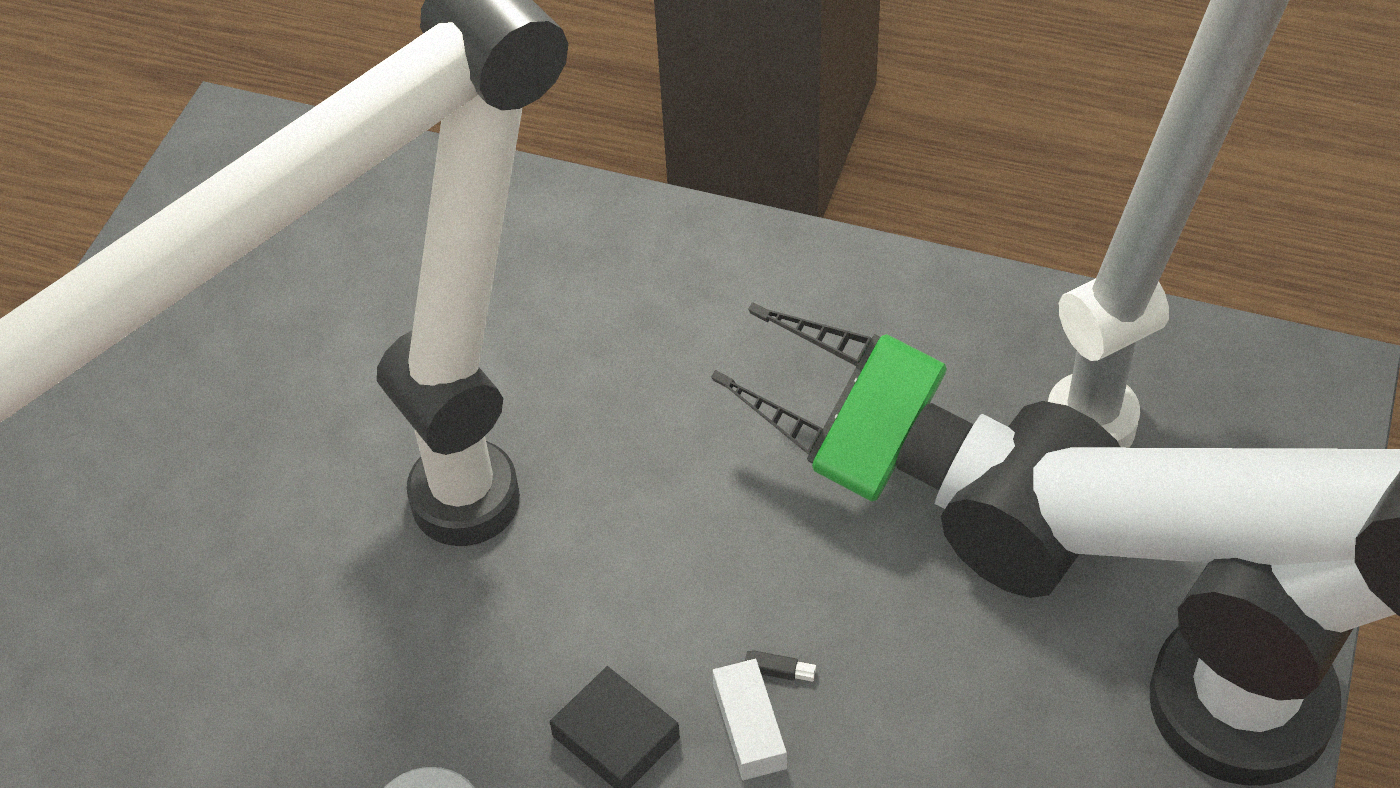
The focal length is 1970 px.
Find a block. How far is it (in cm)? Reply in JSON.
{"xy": [749, 719], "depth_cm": 152.0}
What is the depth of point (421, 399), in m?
1.521
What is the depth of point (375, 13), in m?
3.069
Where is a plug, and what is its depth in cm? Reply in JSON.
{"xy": [782, 666], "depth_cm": 156.5}
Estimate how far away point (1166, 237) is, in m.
1.449
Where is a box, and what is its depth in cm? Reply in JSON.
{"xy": [615, 729], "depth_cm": 152.0}
